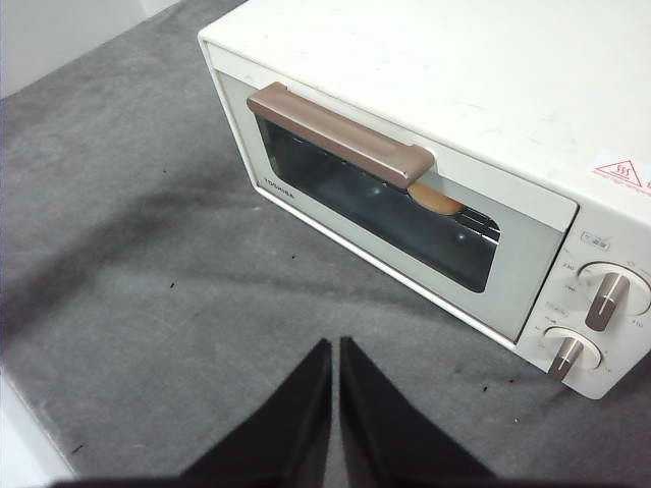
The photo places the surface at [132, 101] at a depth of 0.674 meters.
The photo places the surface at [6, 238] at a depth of 0.534 meters.
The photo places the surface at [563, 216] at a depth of 0.232 meters.
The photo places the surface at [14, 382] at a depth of 0.422 meters.
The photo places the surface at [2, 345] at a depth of 0.447 meters.
